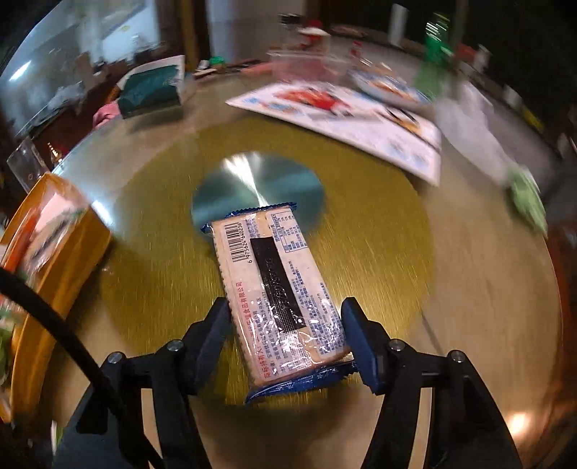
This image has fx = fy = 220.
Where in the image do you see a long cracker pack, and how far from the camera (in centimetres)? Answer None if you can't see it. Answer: (277, 284), 12.0cm
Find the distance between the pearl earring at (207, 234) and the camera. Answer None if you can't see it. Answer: None
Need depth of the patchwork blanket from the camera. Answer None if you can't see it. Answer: None
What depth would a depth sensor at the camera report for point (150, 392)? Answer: approximately 11.7cm
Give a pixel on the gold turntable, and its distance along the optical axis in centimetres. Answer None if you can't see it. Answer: (379, 224), 17.6cm
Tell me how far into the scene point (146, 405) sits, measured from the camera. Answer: approximately 11.1cm
